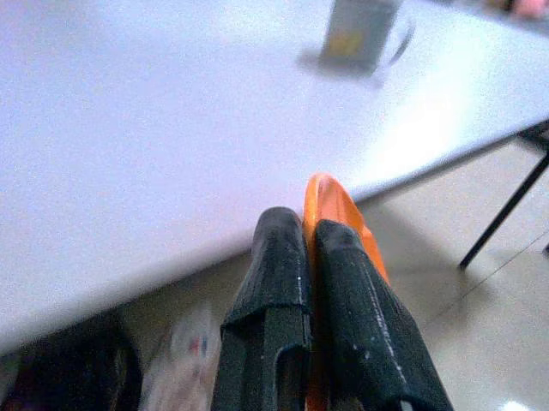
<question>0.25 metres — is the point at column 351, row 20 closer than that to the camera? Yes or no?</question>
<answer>No.</answer>
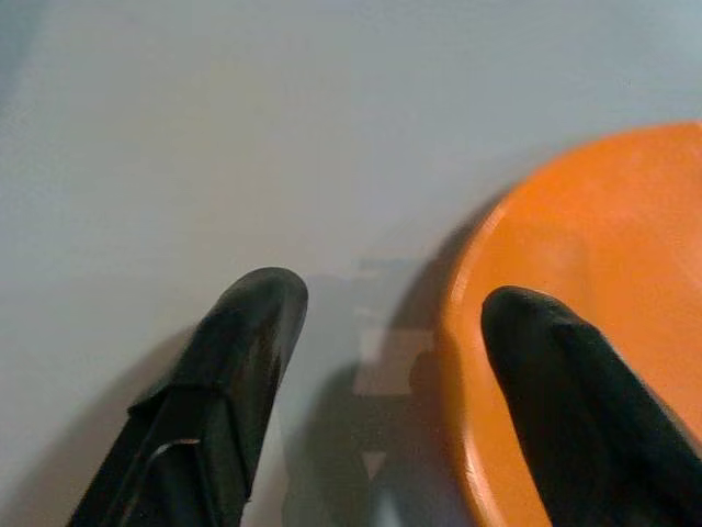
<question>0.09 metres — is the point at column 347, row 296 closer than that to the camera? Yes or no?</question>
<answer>No.</answer>
